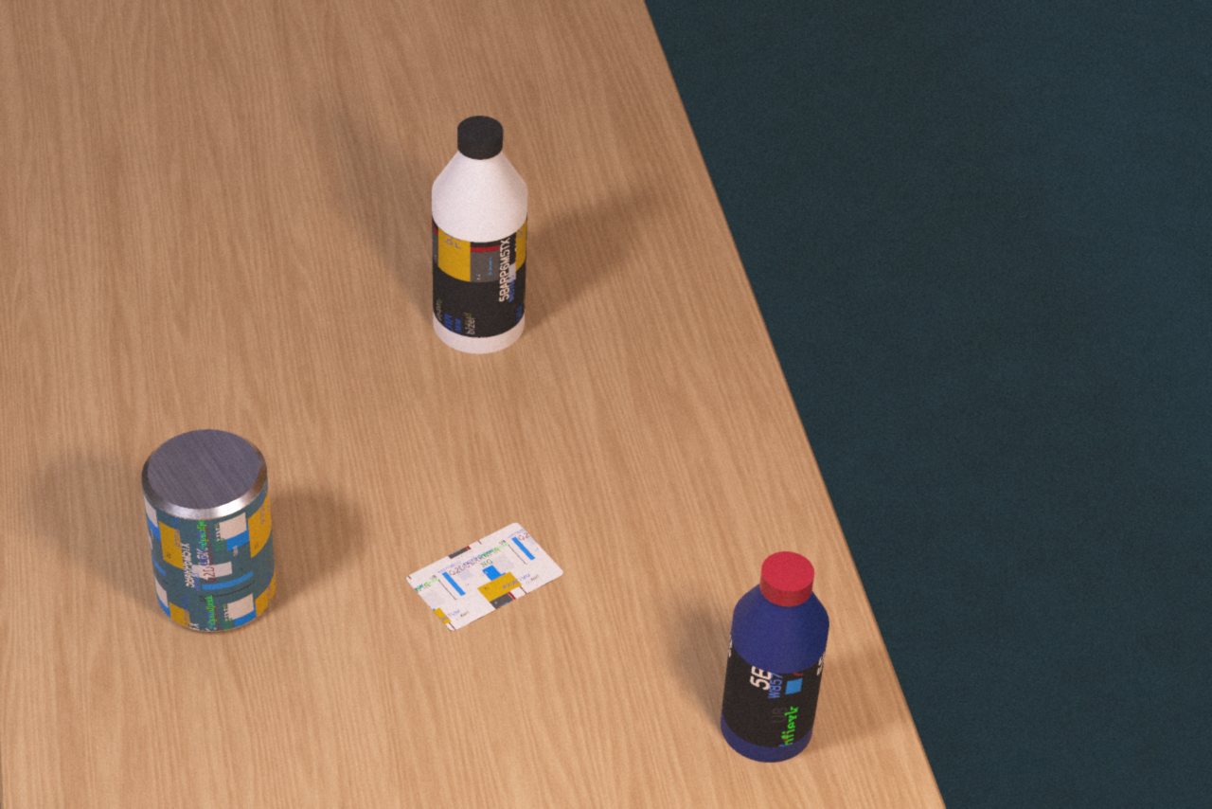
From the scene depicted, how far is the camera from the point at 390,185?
182.8 centimetres

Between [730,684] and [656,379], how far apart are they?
1.029 feet

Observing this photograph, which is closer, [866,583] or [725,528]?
[725,528]

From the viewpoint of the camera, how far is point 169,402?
1.66 m

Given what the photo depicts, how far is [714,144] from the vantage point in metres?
3.23

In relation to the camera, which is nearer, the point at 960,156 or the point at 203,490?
the point at 203,490

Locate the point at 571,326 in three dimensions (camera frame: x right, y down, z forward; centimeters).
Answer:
(-2.4, -5.5, 172.6)

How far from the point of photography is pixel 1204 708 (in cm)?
259.0

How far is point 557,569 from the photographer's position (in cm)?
156.2

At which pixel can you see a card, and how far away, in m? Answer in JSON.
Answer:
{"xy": [484, 576], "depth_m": 1.556}

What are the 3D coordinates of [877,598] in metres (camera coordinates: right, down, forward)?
(0.295, 0.211, 2.681)

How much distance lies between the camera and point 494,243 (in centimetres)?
163.5

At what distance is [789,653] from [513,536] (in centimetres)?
25.5

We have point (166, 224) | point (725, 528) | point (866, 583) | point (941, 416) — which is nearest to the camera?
point (725, 528)

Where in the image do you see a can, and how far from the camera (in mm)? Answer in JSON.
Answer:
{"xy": [209, 530], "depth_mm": 1446}

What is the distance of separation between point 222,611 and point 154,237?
15.03 inches

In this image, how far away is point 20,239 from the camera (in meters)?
1.77

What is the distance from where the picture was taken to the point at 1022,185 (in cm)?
319.9

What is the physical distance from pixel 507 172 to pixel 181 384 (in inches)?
10.51
